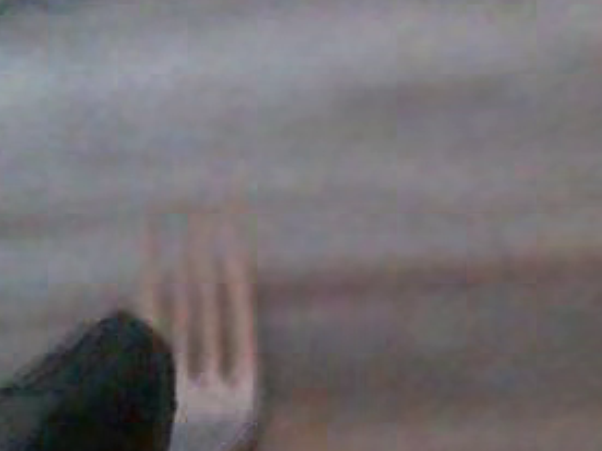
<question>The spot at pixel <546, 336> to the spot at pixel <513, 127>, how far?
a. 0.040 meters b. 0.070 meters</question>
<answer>b</answer>
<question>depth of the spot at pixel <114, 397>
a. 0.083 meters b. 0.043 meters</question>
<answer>a</answer>
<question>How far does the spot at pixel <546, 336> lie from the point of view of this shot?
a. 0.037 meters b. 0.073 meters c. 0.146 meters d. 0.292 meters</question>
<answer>c</answer>
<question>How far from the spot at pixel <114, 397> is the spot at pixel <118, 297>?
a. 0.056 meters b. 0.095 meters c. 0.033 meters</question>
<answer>b</answer>
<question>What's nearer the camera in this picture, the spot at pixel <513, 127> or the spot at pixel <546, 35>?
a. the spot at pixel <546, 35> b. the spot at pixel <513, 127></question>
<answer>b</answer>
